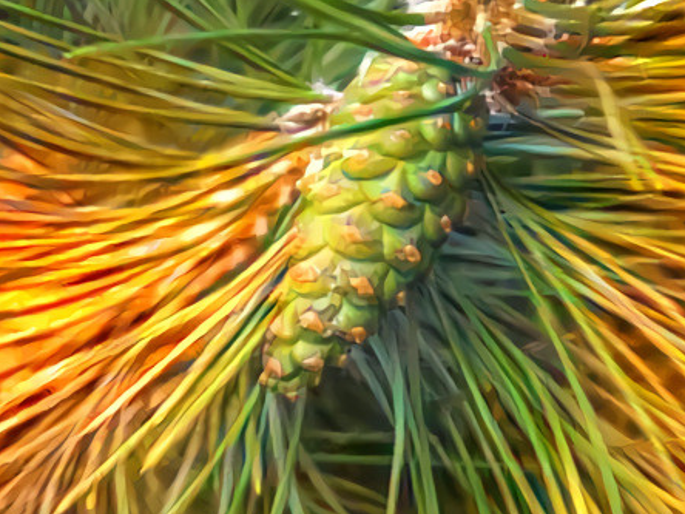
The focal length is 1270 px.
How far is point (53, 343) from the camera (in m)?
0.194
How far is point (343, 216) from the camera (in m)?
0.182
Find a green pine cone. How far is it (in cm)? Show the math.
Location: (371, 216)
Edges: (287, 389), (438, 74)
Apparent size = sqrt((438 - 287)^2 + (389 - 74)^2) = 349 px
True size ≈ 5.0 cm
Depth = focal length * true size / apparent size = 1270 * 5.0 / 349 = 18.2 cm
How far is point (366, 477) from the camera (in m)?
0.238
